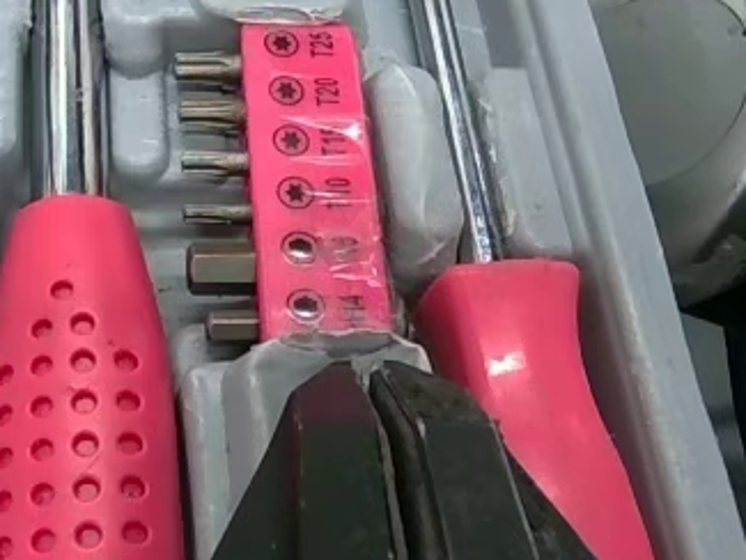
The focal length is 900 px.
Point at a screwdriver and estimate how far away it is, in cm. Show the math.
Pixel: (499, 317)
Opposite edges: (418, 306), (571, 266)
Size in pixels = √((571 - 418)² + (306 - 266)²) = 158 px
Actual size ≈ 1.9 cm
Distance = focal length × actual size / size in pixels = 900 × 1.9 / 158 = 10.8 cm
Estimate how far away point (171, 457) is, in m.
0.094
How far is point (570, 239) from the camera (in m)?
0.115
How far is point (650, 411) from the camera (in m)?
0.105
